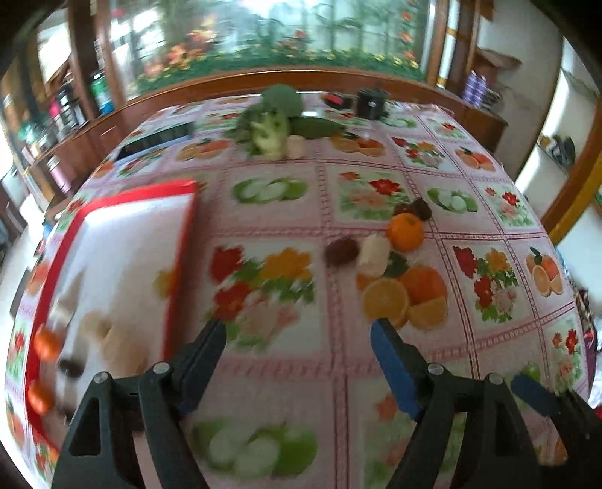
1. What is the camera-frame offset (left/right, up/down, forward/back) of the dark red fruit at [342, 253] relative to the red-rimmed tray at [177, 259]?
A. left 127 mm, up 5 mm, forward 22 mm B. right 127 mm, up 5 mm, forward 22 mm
B
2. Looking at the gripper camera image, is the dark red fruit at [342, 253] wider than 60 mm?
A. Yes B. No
B
